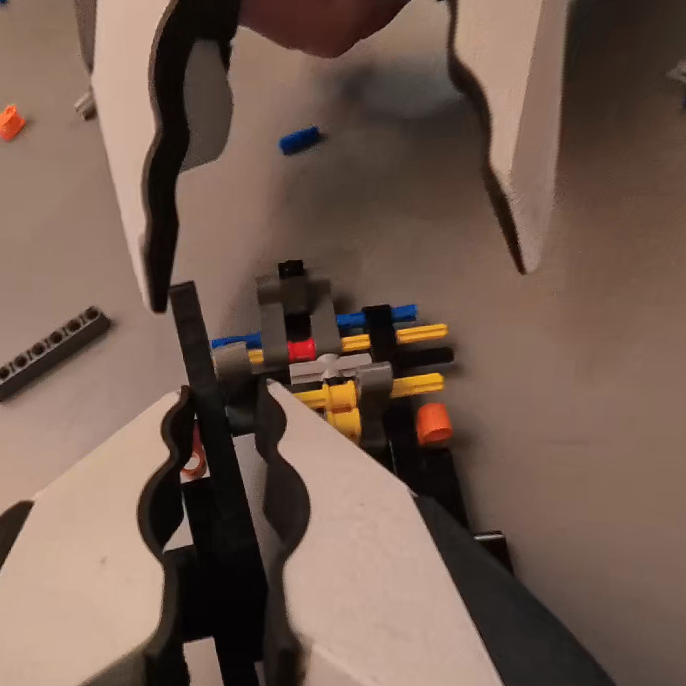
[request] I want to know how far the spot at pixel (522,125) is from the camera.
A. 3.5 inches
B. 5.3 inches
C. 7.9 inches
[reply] B
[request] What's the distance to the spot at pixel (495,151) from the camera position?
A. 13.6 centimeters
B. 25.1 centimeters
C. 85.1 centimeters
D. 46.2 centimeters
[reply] A
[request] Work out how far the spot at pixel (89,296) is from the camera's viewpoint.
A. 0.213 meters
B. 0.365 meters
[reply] A
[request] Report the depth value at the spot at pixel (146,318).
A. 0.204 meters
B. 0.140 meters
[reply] A
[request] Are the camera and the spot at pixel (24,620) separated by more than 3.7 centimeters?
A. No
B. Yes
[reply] B
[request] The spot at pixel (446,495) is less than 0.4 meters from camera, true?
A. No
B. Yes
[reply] B
